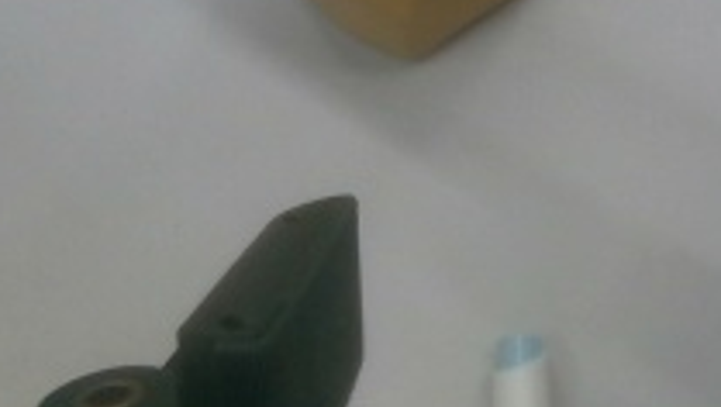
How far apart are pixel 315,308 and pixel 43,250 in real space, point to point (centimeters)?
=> The distance is about 15.4 cm.
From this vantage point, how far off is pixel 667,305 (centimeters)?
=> About 16.4 cm.
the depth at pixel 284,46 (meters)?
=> Maybe 0.224 m.
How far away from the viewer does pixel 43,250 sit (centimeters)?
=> I'd say 21.6 cm.
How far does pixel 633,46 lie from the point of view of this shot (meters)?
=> The depth is 0.195 m.
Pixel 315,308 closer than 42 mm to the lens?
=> no
